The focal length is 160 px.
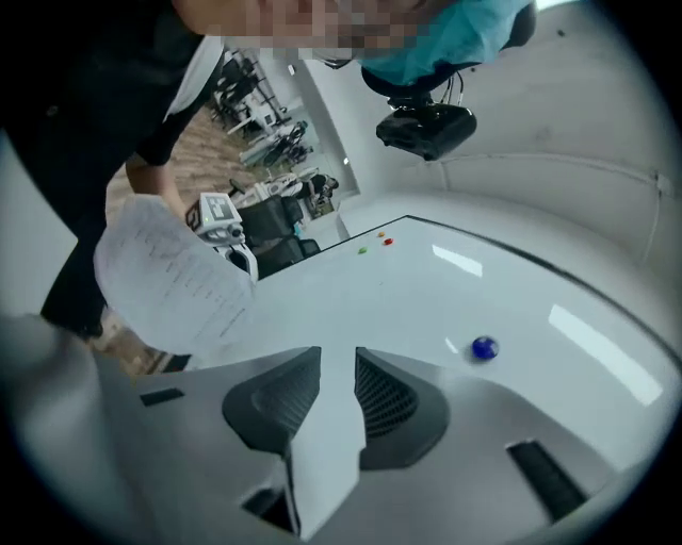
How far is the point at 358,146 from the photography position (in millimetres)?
3203

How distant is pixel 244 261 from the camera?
0.947ft

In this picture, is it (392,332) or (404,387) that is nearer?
(404,387)

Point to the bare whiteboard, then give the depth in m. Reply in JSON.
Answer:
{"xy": [426, 298], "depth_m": 0.237}

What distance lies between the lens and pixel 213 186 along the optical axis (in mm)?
1715

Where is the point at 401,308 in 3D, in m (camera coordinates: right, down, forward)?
(0.097, 0.058, 0.245)

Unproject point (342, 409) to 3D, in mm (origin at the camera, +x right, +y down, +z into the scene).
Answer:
(3, 159, 153)

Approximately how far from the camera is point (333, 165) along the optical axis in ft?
12.664

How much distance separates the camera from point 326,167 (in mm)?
3891

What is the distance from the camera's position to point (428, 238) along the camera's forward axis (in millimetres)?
400

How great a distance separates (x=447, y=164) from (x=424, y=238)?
2454 millimetres

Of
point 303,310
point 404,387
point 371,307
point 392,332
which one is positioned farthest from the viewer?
point 303,310

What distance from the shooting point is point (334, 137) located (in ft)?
11.453

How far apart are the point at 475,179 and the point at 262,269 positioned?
8.991 ft

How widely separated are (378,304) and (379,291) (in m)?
0.039

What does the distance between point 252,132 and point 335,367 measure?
14.455 feet

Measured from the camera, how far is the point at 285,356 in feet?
0.294

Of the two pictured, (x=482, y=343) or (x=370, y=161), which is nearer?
(x=482, y=343)
